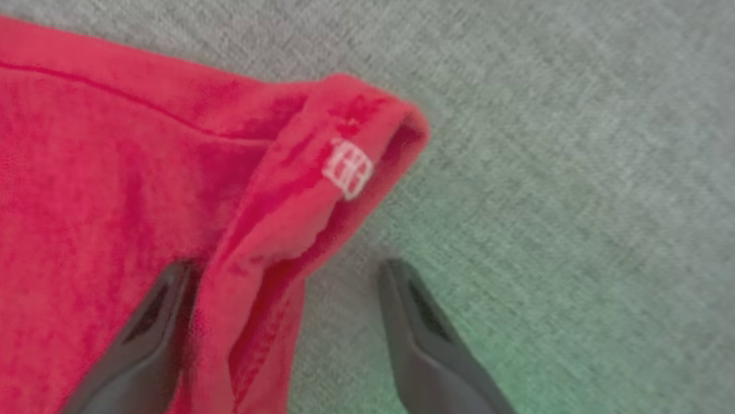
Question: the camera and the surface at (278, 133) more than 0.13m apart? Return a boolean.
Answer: false

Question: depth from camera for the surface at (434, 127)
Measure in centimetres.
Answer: Roughly 10.5cm from the viewpoint.

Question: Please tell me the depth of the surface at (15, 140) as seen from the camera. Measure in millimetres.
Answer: Approximately 88mm.

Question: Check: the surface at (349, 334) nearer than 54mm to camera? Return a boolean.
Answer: false

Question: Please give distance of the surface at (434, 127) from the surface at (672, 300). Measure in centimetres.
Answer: I'd say 6.4cm.

